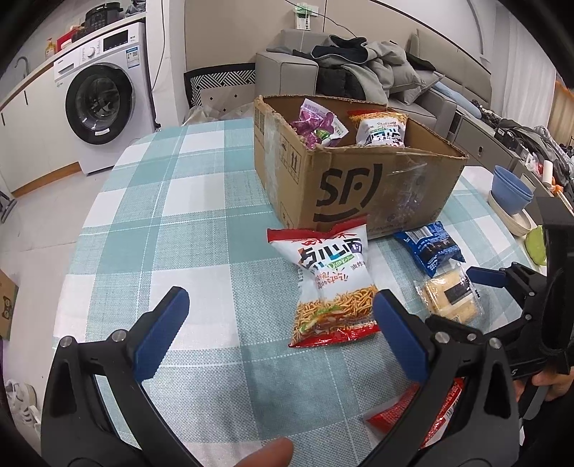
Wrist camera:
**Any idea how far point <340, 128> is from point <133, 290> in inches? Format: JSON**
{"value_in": 9.9}

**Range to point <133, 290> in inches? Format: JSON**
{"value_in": 6.5}

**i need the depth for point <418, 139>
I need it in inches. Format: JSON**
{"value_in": 9.2}

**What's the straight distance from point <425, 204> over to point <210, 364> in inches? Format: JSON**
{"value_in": 9.7}

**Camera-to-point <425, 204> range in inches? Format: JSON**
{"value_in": 7.7}

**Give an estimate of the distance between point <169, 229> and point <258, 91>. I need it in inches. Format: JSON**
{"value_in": 58.1}

